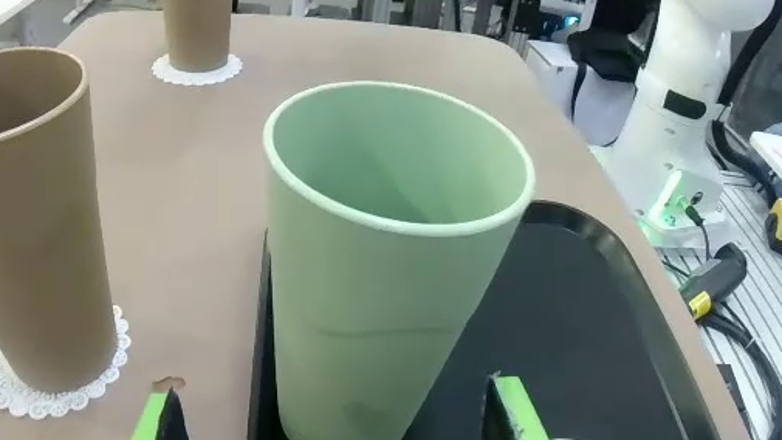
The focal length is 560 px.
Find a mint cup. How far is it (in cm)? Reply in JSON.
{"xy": [401, 191], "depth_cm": 22.7}
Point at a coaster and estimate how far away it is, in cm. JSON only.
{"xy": [2, 388], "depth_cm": 26.0}
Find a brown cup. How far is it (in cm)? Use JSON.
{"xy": [30, 242], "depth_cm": 19.7}
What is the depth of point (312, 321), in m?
0.18
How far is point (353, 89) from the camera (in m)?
0.21
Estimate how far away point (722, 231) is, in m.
0.66
